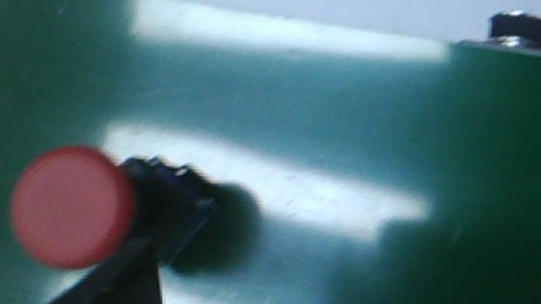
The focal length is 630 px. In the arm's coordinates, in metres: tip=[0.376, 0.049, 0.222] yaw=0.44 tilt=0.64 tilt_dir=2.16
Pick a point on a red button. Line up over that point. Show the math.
Red button: at (73, 202)
Spot straight below the gripper: (406, 284)
Error right in the image ≈ -0.081 m
Error up in the image ≈ 0.023 m
Image right, in the arm's axes = (cos(yaw), sin(yaw)) = (cos(0.44), sin(0.44)) = (0.905, 0.426)
Image up, in the arm's axes = (-sin(yaw), cos(yaw)) = (-0.426, 0.905)
Move = error right × image right + error up × image up = -0.081 × (0.905, 0.426) + 0.023 × (-0.426, 0.905) = (-0.083, -0.014) m
New position = tip + move = (0.376, 0.049) + (-0.083, -0.014) = (0.293, 0.035) m
Distance to move = √((-0.083)² + (-0.014)²) = 0.084 m
Lined up already (within 0.02 m)? 0.084 ≥ 0.02, so no
